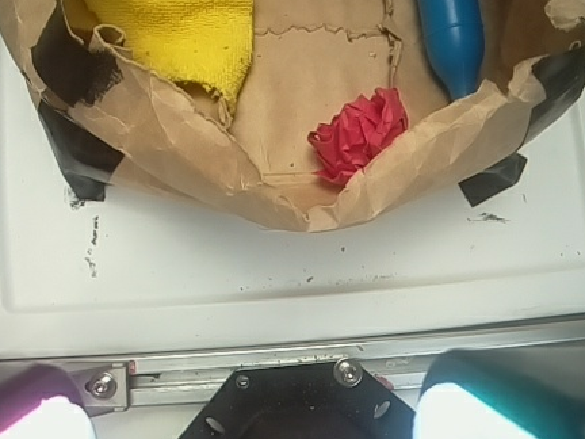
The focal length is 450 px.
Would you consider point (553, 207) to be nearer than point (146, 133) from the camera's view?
No

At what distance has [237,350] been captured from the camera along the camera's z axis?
249mm

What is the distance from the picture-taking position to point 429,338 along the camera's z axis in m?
0.255

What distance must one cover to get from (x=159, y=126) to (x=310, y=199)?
0.121 m

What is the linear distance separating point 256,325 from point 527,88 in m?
0.172

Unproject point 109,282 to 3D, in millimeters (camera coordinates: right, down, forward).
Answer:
(-104, 36, 245)

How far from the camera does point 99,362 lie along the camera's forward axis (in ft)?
0.787

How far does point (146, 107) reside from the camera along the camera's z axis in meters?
0.138

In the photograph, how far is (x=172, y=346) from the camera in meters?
0.245

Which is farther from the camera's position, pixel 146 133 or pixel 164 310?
pixel 164 310

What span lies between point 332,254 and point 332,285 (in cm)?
1.8

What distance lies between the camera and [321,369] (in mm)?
242

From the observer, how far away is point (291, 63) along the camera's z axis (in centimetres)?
26.9

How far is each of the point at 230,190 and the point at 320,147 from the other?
0.112m

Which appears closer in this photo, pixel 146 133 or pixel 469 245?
pixel 146 133

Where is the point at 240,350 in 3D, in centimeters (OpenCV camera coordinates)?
(-2.9, 7.4, 24.9)

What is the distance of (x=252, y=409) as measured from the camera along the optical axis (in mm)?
235

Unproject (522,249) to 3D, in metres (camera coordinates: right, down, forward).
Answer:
(0.132, 0.017, 0.266)

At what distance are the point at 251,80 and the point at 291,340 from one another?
15.2 cm

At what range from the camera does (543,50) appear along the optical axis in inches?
6.64

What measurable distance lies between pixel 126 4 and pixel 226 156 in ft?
0.539
